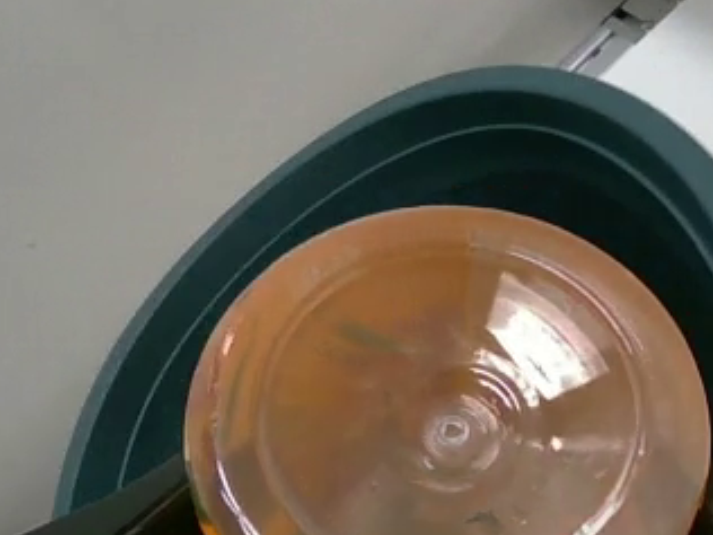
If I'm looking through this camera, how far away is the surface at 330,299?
Roughly 4.6 inches
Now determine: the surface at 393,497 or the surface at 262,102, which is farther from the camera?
The surface at 262,102
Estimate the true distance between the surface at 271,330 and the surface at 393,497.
Roughly 1.1 inches
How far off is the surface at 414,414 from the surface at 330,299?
Roughly 0.8 inches
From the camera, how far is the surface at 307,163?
Roughly 11.9 inches
